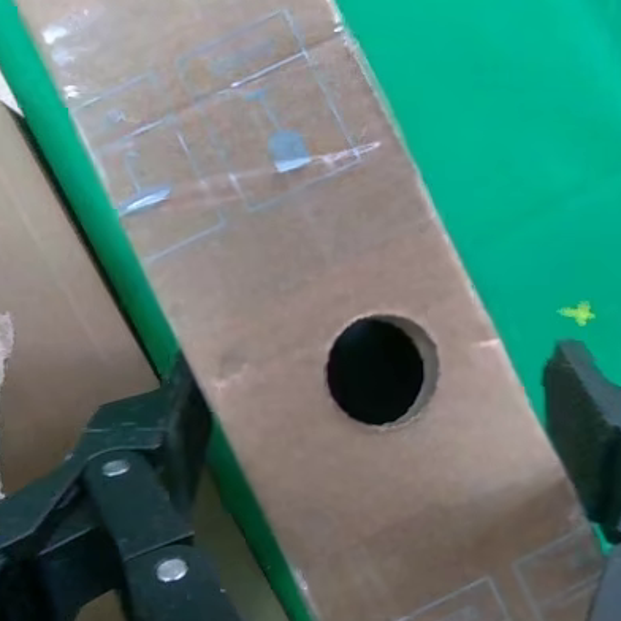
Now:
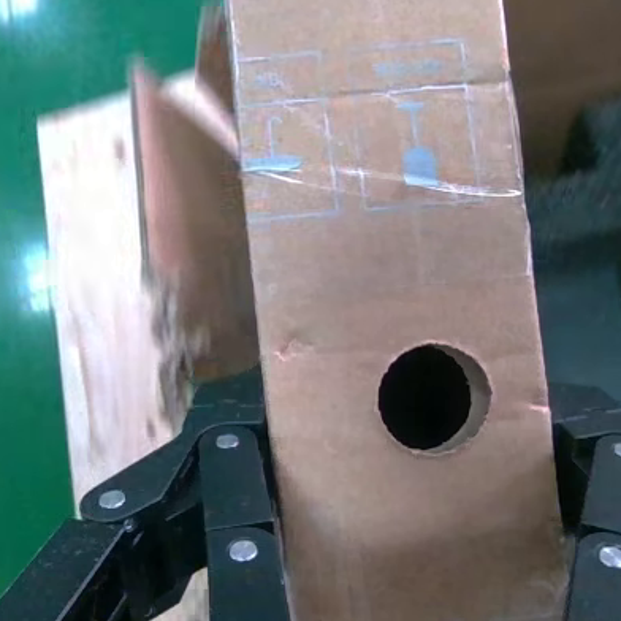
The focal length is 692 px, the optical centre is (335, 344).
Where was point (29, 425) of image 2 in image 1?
out of view
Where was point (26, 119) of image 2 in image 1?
out of view
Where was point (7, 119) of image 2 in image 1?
out of view
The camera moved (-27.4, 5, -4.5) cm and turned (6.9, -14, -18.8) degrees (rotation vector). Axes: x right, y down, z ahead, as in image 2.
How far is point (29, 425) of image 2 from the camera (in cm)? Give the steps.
Match in image 1: out of view, so can't triangulate
Depth by eye ≈ 51.6 cm
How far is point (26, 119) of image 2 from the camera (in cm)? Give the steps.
Match in image 1: out of view, so can't triangulate
Depth by eye ≈ 52.9 cm
